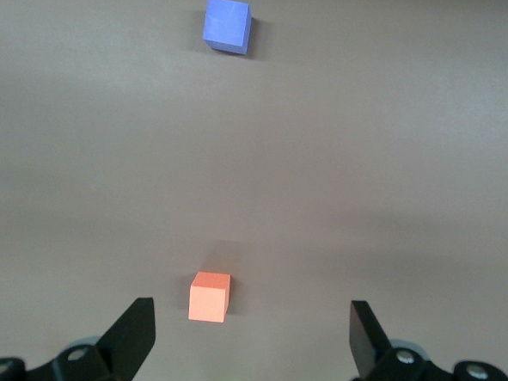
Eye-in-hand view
lateral move to align with the blue block seen at (228, 20) (centimeters; positive means right): -6
lateral move to align with the orange block seen at (209, 291) (centimeters; use signs: + is right): -10
